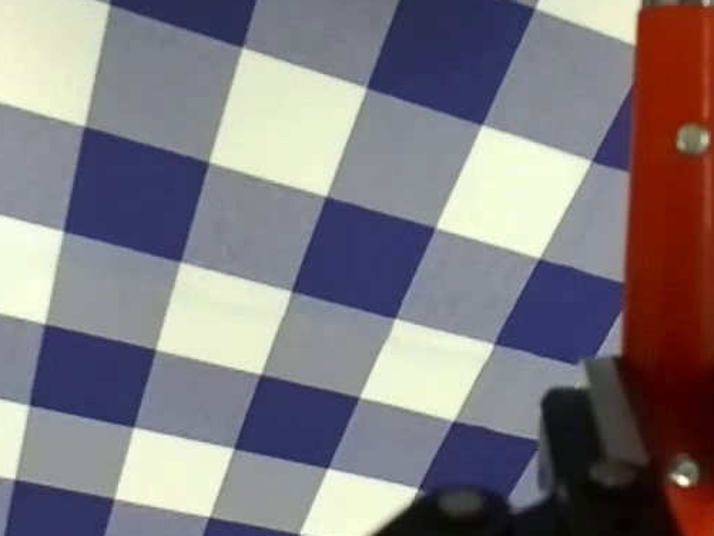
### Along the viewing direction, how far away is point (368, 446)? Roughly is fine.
about 17 inches

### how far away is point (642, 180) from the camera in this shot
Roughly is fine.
about 6 inches

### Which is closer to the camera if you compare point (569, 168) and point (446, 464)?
point (569, 168)

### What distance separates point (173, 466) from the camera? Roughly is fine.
about 17 inches

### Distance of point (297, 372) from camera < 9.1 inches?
nope

